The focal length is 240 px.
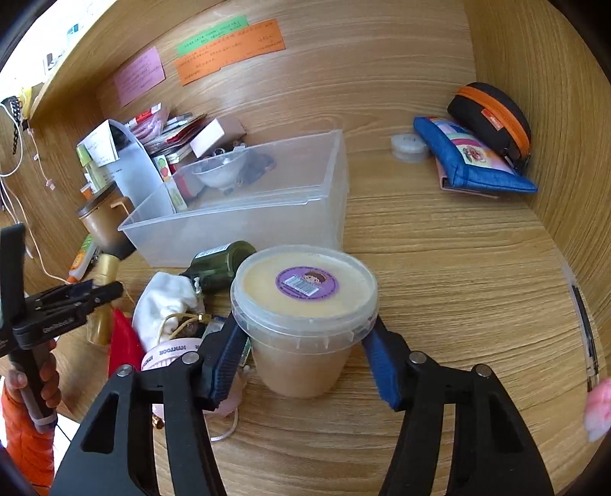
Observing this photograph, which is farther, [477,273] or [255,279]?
[477,273]

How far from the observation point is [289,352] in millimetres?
86

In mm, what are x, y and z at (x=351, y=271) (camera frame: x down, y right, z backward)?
(9, 24, -113)

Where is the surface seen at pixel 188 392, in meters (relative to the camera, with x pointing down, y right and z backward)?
(0.042, -0.035, -0.057)

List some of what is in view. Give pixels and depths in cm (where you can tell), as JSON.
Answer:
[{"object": "gold bottle", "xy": [99, 325]}, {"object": "blue pouch", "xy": [474, 160], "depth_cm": 18.9}]

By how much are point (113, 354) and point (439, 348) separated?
0.249 meters

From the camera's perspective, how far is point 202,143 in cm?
33.9

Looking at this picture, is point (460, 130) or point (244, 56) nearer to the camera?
point (460, 130)

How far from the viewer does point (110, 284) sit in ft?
0.620

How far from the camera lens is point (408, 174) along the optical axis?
11.75 inches

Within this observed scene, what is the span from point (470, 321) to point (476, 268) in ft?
0.180

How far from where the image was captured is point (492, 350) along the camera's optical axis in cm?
11.3

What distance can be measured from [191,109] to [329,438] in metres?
0.519

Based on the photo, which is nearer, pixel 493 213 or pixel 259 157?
pixel 493 213

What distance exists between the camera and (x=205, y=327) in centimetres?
16.3

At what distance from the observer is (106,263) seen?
0.195 m

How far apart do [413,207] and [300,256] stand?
18.2cm

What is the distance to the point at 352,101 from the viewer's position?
0.324 meters
